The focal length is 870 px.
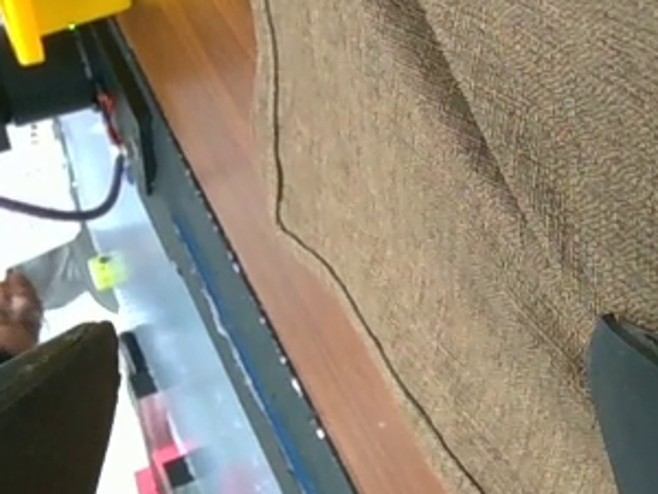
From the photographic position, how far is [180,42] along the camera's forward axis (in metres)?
0.376

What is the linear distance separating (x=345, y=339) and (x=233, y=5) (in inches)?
4.68

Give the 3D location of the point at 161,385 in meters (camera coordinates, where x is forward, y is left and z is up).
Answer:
(0.904, 0.173, -0.143)

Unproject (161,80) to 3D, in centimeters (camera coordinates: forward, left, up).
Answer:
(44.5, 8.6, 8.5)

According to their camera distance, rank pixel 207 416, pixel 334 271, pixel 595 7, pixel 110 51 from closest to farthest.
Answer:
pixel 595 7 < pixel 334 271 < pixel 110 51 < pixel 207 416

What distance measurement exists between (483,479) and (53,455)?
5.03 inches

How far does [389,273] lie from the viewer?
23.2cm

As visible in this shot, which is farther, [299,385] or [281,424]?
[281,424]

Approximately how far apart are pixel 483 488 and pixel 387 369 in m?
0.051

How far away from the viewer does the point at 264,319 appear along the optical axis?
0.397 meters

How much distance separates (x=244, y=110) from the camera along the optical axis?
318mm

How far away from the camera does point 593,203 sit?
0.138 meters

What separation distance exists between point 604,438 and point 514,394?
1.62 inches

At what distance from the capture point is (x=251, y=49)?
11.33 inches

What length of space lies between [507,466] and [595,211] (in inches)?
3.34

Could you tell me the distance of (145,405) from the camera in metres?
0.945

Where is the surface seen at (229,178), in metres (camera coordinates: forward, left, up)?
(0.375, 0.043, 0.029)

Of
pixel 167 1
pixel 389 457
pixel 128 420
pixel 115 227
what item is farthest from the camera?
pixel 128 420

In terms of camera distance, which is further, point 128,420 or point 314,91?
point 128,420

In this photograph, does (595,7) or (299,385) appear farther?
(299,385)

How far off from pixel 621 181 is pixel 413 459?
164 mm

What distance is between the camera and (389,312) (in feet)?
0.793

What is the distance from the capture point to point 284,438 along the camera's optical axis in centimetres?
42.8
